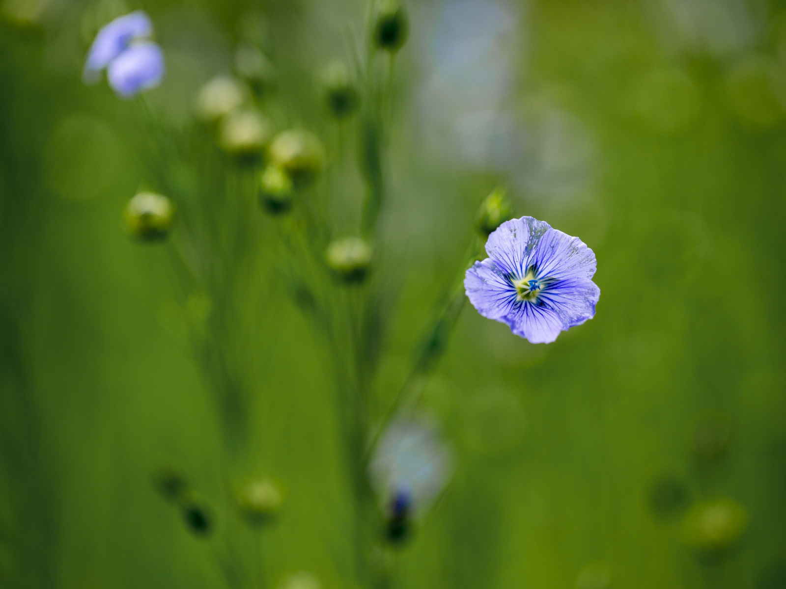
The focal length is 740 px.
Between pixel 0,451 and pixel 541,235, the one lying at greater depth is pixel 0,451.
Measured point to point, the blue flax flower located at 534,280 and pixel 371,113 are 4.5 cm apart.
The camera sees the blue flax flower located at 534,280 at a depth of 13.6 cm.
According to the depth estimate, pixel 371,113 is 14.4 cm from the camera.
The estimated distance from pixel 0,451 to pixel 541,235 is 14.9 cm.
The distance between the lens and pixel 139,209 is 15.1 cm.
